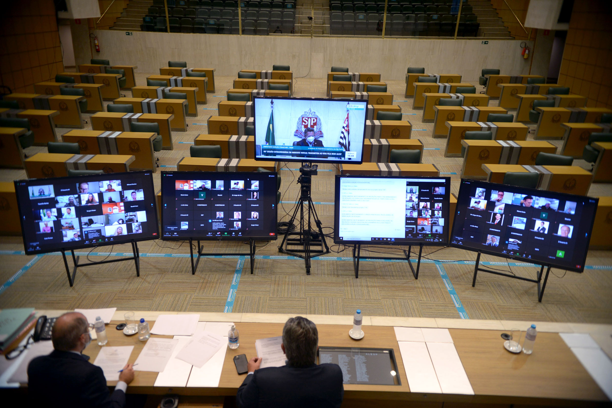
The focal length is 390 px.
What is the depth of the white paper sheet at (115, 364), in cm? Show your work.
Edges: (93, 363), (133, 346)
Actual size ≈ 32.4 cm
Size in the image = √((133 - 93)² + (363 - 346)²) = 43 px
Depth = focal length · actual size / size in the image = 390 · 32.4 / 43 = 293.9 cm
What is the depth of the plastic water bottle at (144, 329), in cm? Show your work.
Edges: (142, 318), (144, 340)
Actual size ≈ 17.9 cm
Size in the image = √((144 - 142)² + (340 - 318)²) = 22 px
Depth = focal length · actual size / size in the image = 390 · 17.9 / 22 = 317.3 cm
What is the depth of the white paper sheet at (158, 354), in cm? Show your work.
Edges: (133, 368), (177, 340)
Actual size ≈ 39.8 cm
Size in the image = √((177 - 133)² + (368 - 340)²) = 52 px
Depth = focal length · actual size / size in the image = 390 · 39.8 / 52 = 298.5 cm
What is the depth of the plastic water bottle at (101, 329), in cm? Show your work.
Edges: (97, 316), (103, 345)
Actual size ≈ 23.1 cm
Size in the image = √((103 - 97)² + (345 - 316)²) = 30 px
Depth = focal length · actual size / size in the image = 390 · 23.1 / 30 = 300.3 cm
